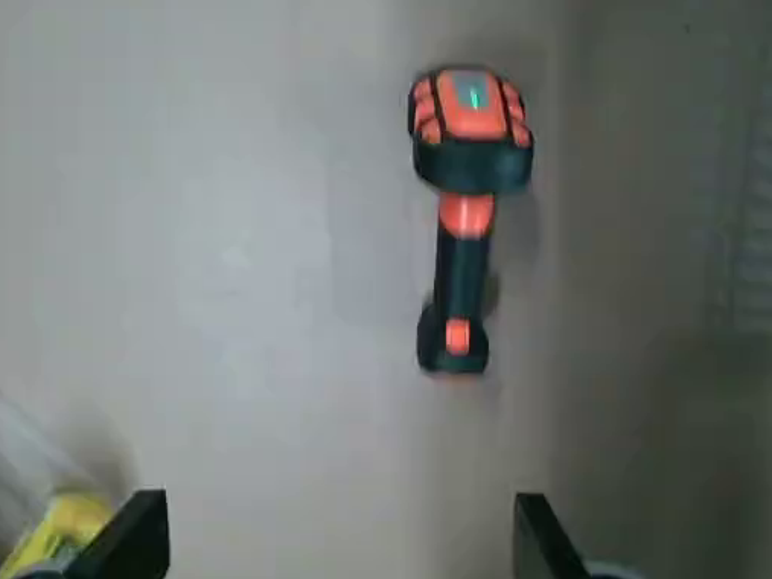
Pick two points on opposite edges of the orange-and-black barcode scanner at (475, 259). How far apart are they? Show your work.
True size ≈ 19.9 cm
Edges: (468, 68), (480, 372)
Size in the image = sqrt((480 - 468)^2 + (372 - 68)^2) = 304 px
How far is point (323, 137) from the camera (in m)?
0.409
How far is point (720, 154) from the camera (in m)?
0.408
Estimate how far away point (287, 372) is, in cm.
47.5
